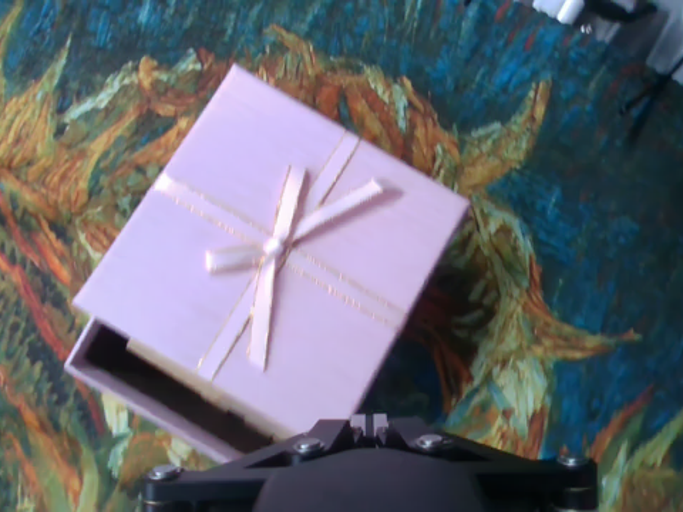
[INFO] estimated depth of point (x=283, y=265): 13 inches
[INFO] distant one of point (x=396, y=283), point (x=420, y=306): point (x=420, y=306)
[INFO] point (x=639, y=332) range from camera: 16 inches
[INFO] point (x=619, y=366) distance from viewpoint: 16 inches
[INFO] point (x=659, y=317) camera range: 16 inches
